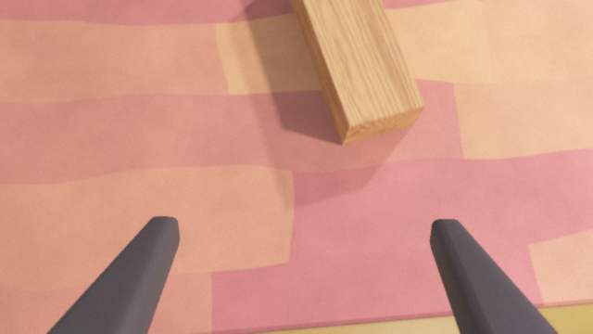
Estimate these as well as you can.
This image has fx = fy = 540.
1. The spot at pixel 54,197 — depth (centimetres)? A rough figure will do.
~32 cm.
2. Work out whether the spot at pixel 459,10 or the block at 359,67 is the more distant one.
The spot at pixel 459,10.
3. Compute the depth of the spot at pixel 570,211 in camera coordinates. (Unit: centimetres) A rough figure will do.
~33 cm.
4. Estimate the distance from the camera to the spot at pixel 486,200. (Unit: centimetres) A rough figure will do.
~33 cm.
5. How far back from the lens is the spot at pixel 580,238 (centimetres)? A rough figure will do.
~33 cm.
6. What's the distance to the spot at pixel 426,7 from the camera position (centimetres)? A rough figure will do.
~38 cm.
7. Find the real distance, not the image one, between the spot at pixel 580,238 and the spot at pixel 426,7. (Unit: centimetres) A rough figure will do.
~18 cm.
